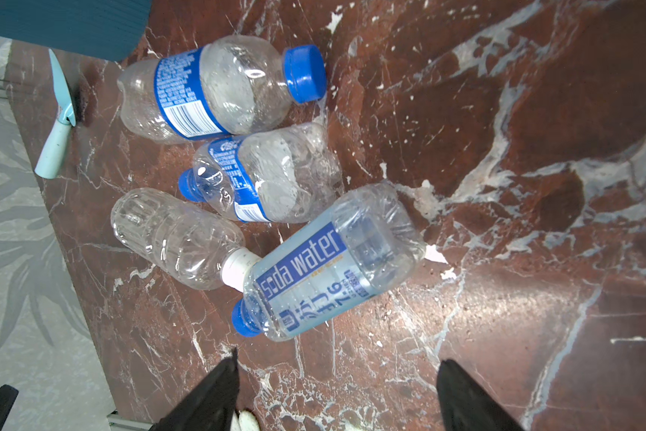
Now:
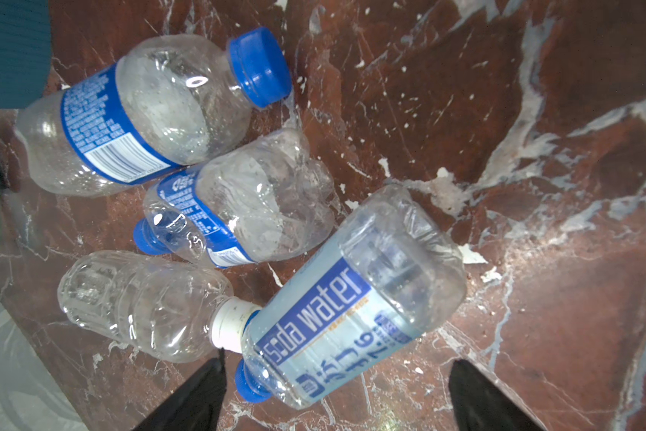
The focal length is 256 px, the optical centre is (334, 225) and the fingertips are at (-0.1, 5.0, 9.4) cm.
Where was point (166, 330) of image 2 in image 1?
[189, 258]
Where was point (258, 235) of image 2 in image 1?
[276, 198]
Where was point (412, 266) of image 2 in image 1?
[377, 238]
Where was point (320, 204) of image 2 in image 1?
[327, 186]
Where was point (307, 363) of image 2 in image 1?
[290, 301]
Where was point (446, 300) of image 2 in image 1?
[397, 268]
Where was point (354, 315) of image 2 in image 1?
[331, 267]
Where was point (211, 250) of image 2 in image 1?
[237, 204]
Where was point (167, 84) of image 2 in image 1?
[235, 71]
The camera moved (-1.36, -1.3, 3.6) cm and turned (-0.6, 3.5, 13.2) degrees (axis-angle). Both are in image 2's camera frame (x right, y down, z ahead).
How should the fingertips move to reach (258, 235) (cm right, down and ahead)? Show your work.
Same point in image 1: (276, 198)
Lens distortion: small, but non-square pixels can throw off triangulation
Depth by eye: about 12.6 cm
Right of the camera = (x - centre x) * depth / focal length = (258 - 334) * 12.6 / 256 = -3.7 cm
Down from the camera = (y - centre y) * depth / focal length = (235 - 225) * 12.6 / 256 = 0.5 cm
Offset = (right, down, depth) - fingertips = (-3.7, 0.5, 12.6) - (-0.1, 5.0, 9.4) = (-3.6, -4.5, 3.2) cm
Would the fingertips close on that exact spot? no
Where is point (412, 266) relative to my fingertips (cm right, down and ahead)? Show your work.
Same point in image 1: (377, 238)
Lens distortion: small
Without the rotation = (377, 238) rotated by (0.6, -3.5, -13.2) degrees = (363, 227)
Shift in x = 363 - 412 = -49 px
Pixels from centre = 363 - 334 = 29 px
Depth = (focal length * move right - pixels from centre * move ahead) / shift = (256 * (-1.36) - 29 * 3.6) / (-49) = (-348.16 - 104.4) / (-49) = -452.56 / (-49) = 9.2 cm
Right of the camera = (x - centre x) * depth / focal length = (412 - 334) * 9.2 / 256 = 2.8 cm
Down from the camera = (y - centre y) * depth / focal length = (266 - 225) * 9.2 / 256 = 1.5 cm
Offset = (right, down, depth) - fingertips = (2.8, 1.5, 9.2) - (-0.1, 5.0, 9.4) = (2.9, -3.5, -0.2) cm
Would the fingertips close on that exact spot? no
